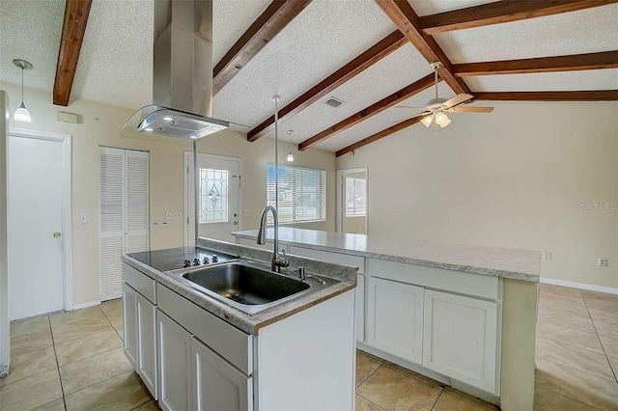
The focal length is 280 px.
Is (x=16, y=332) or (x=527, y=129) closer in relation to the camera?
(x=16, y=332)

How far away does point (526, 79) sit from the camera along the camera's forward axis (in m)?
3.80

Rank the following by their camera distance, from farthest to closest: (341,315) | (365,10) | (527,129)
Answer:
1. (527,129)
2. (365,10)
3. (341,315)

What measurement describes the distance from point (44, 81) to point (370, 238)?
147 inches

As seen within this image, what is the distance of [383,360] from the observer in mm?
2277

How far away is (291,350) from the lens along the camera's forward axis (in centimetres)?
108

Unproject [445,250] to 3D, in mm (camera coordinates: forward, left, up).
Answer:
(2166, -1066, -350)

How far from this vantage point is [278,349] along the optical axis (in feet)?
3.39

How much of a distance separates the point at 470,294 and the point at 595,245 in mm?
3883

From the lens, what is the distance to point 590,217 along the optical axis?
404 cm

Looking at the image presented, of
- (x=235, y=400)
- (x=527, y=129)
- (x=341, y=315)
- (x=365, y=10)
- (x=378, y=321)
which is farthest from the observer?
(x=527, y=129)

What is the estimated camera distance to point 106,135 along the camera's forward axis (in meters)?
3.46

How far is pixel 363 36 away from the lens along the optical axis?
2971 mm

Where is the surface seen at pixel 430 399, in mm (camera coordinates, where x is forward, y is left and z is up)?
(1824, -796, -1278)

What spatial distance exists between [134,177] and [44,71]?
1.37 metres

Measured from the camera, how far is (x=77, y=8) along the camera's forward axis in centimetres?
205

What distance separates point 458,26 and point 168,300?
10.7ft

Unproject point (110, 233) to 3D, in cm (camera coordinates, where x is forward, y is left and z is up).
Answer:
(351, 251, -36)

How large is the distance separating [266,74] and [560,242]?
4957 mm

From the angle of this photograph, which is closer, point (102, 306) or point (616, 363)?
point (616, 363)

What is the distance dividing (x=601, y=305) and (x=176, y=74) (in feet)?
17.1

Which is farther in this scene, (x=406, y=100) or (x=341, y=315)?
(x=406, y=100)

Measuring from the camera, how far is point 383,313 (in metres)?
2.12
